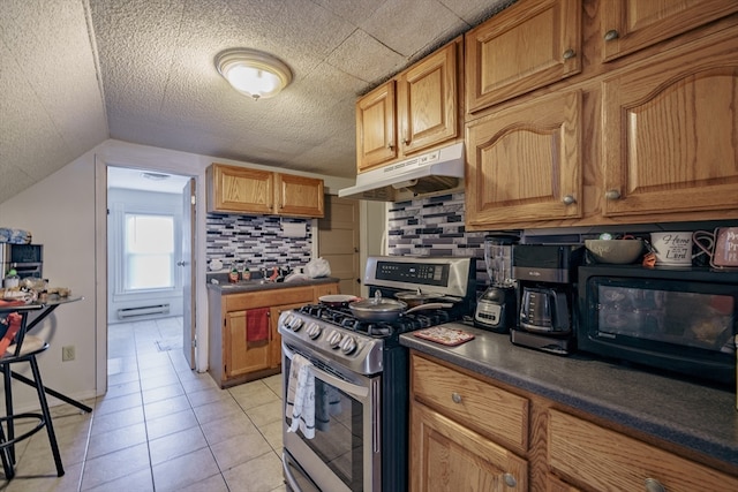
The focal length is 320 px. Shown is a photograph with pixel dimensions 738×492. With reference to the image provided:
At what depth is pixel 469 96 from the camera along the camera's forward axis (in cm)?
136

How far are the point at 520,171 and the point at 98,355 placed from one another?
3348 mm

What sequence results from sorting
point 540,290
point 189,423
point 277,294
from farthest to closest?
point 277,294
point 189,423
point 540,290

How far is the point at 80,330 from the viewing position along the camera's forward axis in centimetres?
254

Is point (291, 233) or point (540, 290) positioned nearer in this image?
point (540, 290)

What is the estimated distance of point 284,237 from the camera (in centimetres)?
362

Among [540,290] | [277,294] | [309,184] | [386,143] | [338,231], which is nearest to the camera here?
[540,290]

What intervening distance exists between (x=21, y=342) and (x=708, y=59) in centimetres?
307

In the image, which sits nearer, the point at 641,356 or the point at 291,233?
the point at 641,356

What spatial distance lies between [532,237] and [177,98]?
216 centimetres

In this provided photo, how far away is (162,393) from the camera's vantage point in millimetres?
2646

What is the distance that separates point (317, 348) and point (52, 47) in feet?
5.30

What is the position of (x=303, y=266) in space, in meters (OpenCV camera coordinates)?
(-0.75, 0.24, 3.63)

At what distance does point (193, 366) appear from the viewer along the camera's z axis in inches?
124

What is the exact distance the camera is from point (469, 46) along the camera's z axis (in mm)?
1355

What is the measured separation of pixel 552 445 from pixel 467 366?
273 millimetres

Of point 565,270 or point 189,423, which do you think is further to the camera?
point 189,423

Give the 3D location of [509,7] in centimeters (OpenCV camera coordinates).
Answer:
(54, -92, 121)

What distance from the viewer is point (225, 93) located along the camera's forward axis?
189 cm

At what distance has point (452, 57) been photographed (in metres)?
1.41

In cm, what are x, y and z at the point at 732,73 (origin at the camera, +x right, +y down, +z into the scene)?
(91, -43, 79)

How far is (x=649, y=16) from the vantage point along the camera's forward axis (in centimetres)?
90

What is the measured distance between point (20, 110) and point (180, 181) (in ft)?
10.6
